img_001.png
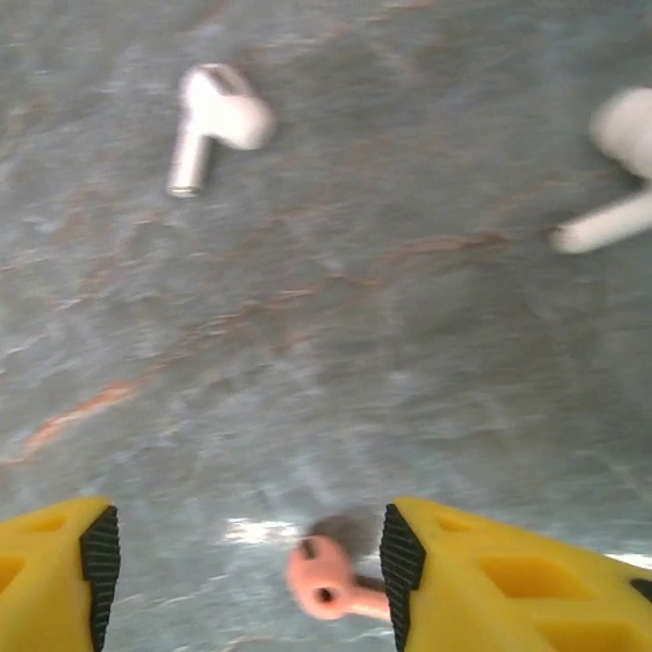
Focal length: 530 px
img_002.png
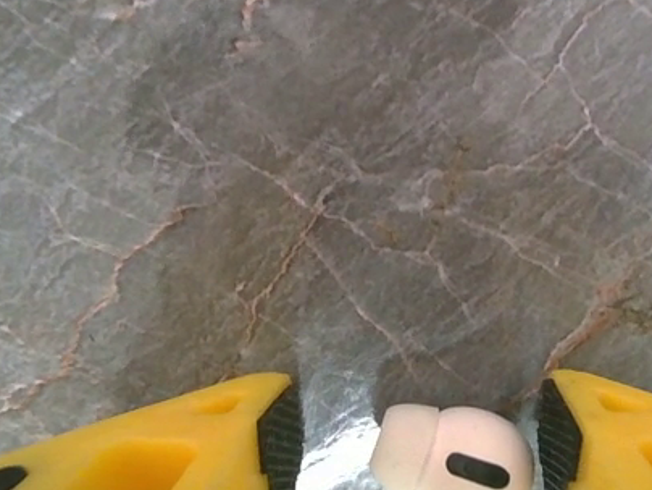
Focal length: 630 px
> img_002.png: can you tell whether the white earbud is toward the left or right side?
right
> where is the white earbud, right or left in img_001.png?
left
